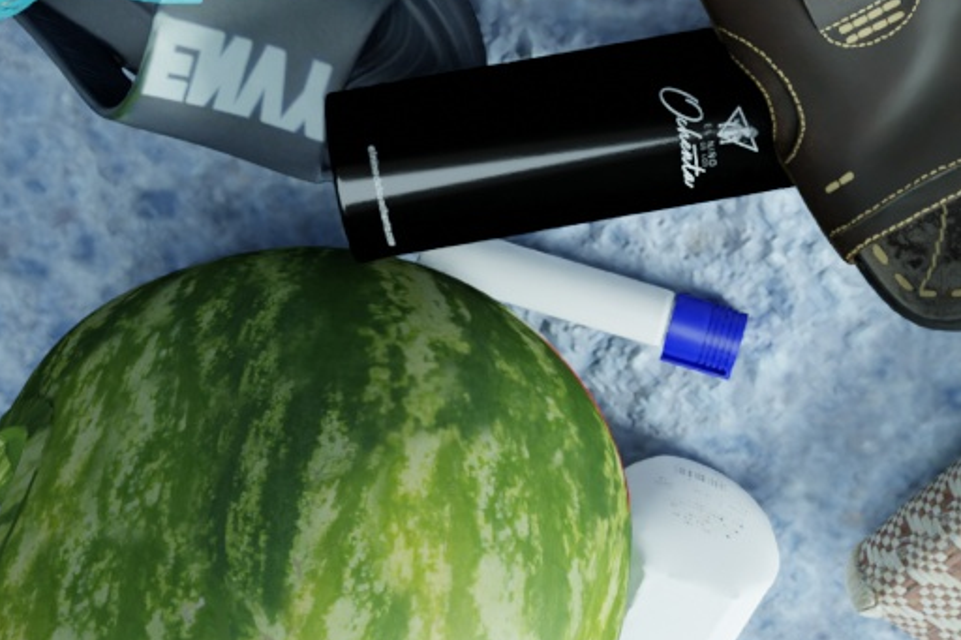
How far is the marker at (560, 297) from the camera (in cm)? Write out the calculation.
Edges: (416, 255), (740, 347)
Physical span across the line of sight ≈ 13.5 cm
Span in the image = √((740 - 416)² + (347 - 255)²) = 337 px
Focal length ≈ 1720 px
Depth = focal length × physical span / span in the image = 1720 × 13.5 / 337 = 68.9 cm
